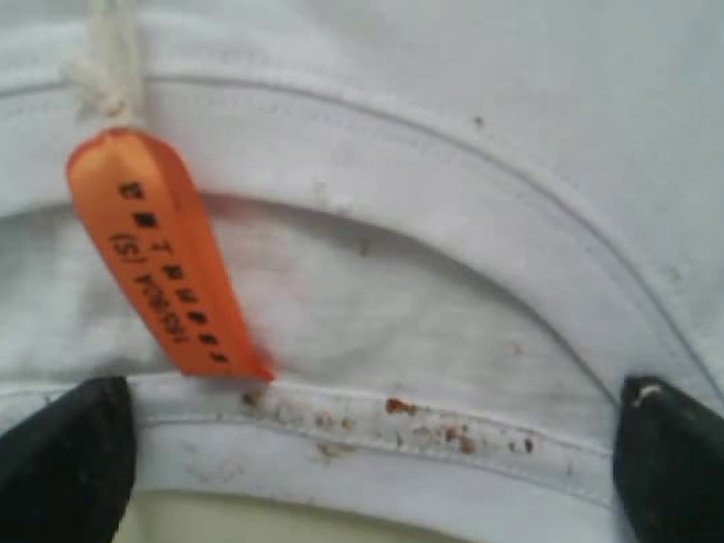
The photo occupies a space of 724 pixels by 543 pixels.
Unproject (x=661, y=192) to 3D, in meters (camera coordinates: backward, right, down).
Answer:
(-0.106, 0.048, -0.013)

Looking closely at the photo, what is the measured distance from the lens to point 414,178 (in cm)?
10.6

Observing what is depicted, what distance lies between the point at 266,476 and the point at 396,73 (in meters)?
0.080

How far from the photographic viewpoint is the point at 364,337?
0.116m

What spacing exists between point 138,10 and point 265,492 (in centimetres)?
9.1

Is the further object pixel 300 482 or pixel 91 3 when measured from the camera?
pixel 300 482

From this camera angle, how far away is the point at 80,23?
0.103m

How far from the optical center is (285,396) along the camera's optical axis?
4.85 inches

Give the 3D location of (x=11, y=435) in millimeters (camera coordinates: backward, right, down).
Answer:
(-95, -49, 23)

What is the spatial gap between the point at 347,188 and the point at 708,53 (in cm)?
5.8

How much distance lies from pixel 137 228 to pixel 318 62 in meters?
0.037

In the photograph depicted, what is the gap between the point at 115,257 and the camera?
0.100 meters

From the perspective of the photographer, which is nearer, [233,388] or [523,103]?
[523,103]

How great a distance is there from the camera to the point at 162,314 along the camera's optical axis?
0.108 metres

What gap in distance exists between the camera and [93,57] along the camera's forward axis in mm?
104

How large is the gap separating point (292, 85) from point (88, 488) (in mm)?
69

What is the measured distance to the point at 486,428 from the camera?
0.123m

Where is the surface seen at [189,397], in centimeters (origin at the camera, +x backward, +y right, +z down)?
(-12.6, -3.2, 2.4)

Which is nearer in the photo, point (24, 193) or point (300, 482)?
point (24, 193)

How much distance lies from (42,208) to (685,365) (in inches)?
4.35

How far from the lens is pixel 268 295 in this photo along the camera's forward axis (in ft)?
0.375
